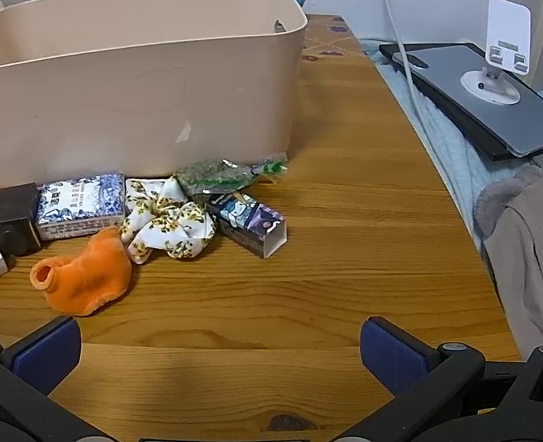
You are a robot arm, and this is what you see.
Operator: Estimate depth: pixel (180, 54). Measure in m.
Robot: Its depth is about 0.259m.
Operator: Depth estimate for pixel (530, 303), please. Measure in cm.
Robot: That's 44.9cm.
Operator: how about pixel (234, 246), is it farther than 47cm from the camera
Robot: No
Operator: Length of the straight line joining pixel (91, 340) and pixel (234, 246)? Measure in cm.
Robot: Somewhere around 11.3cm.
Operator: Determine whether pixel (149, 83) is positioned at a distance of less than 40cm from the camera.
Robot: Yes
